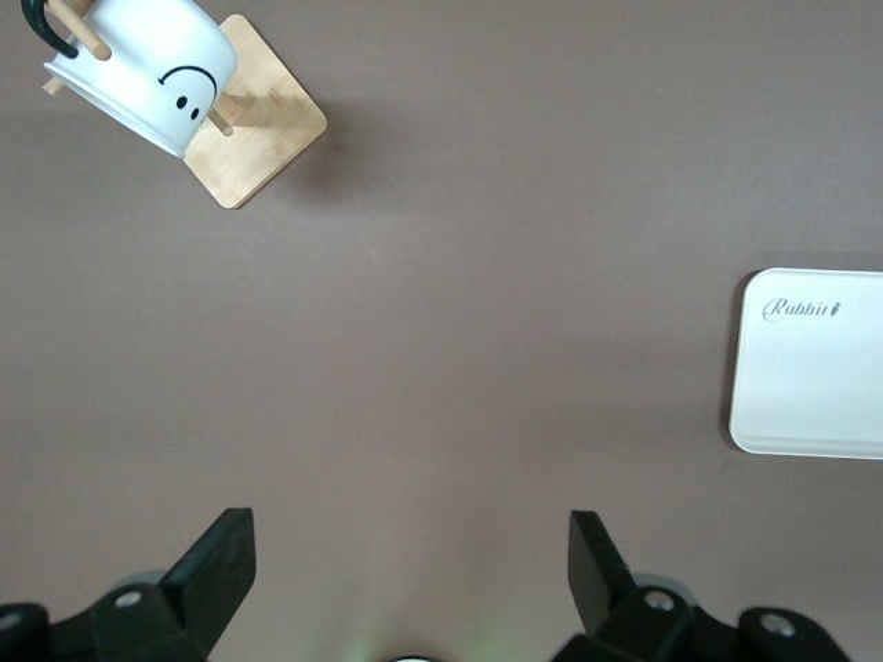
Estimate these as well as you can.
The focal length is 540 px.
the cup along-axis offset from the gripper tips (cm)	19.8
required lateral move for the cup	left
